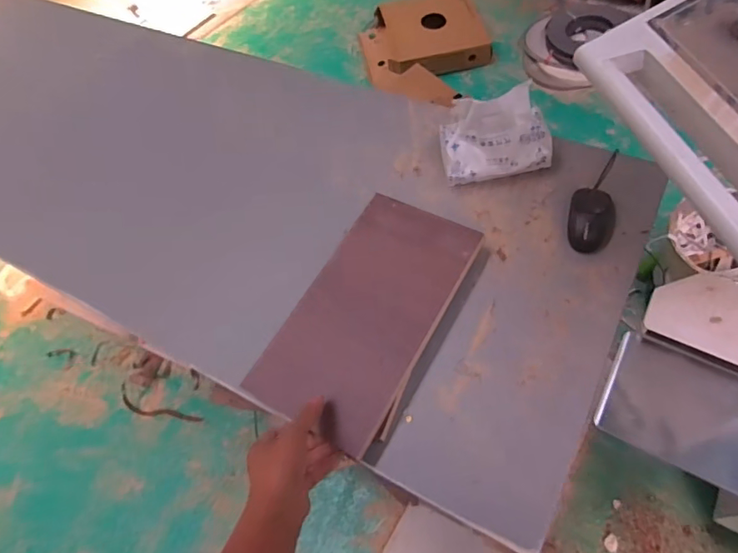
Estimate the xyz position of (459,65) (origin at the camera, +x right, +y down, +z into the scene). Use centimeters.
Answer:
(39.8, -92.2, 210.3)

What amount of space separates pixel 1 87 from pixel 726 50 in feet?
4.376

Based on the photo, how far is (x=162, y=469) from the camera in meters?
1.682

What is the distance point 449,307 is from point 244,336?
30.9 cm

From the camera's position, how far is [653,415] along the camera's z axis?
0.816m

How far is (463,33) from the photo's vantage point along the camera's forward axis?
2092 mm

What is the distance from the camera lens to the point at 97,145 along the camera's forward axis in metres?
1.104

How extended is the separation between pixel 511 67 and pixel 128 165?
1.671m

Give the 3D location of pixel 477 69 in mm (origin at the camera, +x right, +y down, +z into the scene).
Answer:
(481, -911, 2111)

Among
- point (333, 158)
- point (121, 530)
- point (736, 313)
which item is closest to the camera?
point (736, 313)

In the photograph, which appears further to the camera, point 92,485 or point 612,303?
point 92,485

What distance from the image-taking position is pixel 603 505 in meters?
1.317

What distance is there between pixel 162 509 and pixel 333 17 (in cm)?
213.6

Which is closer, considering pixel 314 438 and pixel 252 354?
pixel 314 438

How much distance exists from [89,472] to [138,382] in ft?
0.917

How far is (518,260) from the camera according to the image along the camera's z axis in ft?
2.402

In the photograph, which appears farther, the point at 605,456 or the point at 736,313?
the point at 605,456

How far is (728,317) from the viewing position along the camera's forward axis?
1.911 feet

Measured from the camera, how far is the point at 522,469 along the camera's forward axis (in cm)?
61.4

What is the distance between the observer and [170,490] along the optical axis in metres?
1.649

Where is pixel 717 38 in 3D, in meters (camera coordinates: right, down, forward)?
(0.318, -0.217, 0.405)

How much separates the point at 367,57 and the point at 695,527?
2089 millimetres

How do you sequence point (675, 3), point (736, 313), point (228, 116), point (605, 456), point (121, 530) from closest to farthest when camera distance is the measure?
point (675, 3) < point (736, 313) < point (228, 116) < point (605, 456) < point (121, 530)
